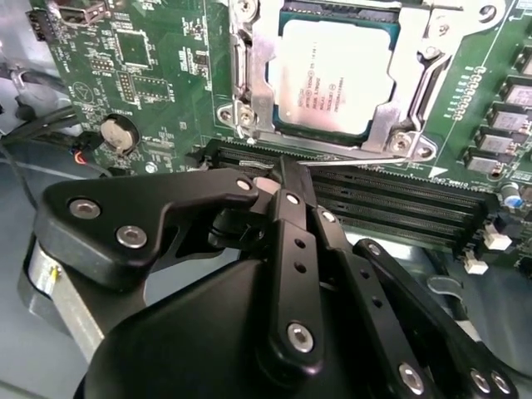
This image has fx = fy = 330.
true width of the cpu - 0.043 m
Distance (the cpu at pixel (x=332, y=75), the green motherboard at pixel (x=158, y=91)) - 0.089 m
